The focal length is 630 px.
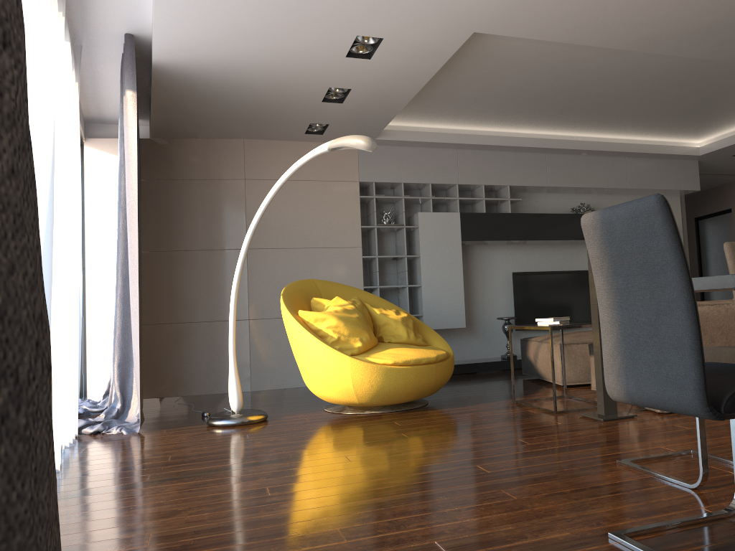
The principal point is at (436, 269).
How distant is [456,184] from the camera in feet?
23.2

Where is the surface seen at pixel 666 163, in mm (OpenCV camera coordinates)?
(2944, -1350, 8095)

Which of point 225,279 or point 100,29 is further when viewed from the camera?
point 225,279

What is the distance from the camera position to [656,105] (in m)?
6.49

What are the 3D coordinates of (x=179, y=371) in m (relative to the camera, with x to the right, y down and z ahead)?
(-2.46, 0.97, 6.03)

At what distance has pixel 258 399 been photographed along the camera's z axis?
18.1ft

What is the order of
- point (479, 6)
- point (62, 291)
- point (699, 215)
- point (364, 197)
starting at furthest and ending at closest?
point (699, 215), point (364, 197), point (479, 6), point (62, 291)

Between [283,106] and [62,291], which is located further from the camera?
[283,106]

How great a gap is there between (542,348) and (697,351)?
4122 mm

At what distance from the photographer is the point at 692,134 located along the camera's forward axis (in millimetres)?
7694

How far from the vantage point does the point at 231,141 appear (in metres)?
6.27

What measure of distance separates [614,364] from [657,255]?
1.28 ft

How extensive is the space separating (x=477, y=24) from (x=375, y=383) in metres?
2.41

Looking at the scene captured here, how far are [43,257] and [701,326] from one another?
3529 mm

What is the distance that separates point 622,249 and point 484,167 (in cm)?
558

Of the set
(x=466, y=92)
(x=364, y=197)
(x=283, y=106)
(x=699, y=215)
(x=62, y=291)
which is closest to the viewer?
(x=62, y=291)

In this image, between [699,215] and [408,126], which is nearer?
[408,126]

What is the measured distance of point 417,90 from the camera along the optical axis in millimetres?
5170

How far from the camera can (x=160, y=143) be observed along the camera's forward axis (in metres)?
6.15

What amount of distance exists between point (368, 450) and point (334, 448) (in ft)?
0.70

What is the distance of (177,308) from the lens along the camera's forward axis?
6064 mm

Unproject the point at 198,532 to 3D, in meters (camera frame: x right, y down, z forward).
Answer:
(-0.79, 0.88, 2.10)

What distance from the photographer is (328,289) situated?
520cm
